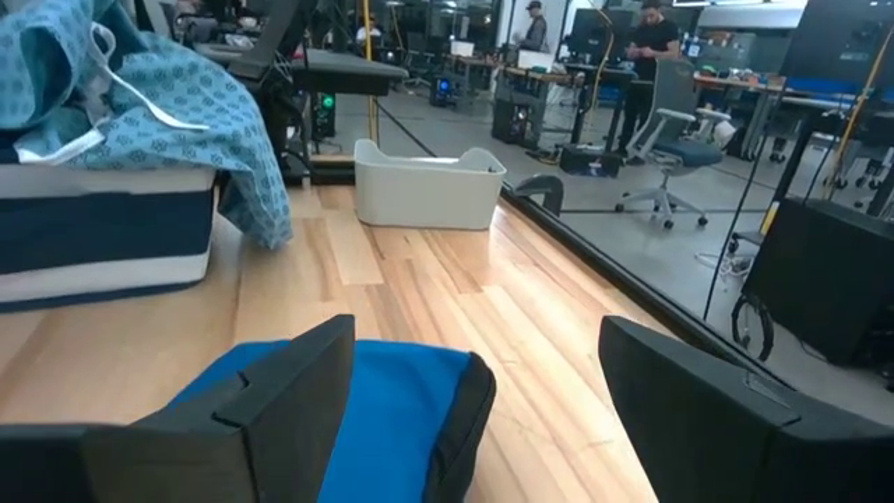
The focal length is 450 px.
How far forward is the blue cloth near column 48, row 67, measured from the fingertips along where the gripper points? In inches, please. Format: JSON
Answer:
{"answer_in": 8.3}
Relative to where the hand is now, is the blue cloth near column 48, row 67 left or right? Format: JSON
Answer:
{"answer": "left"}
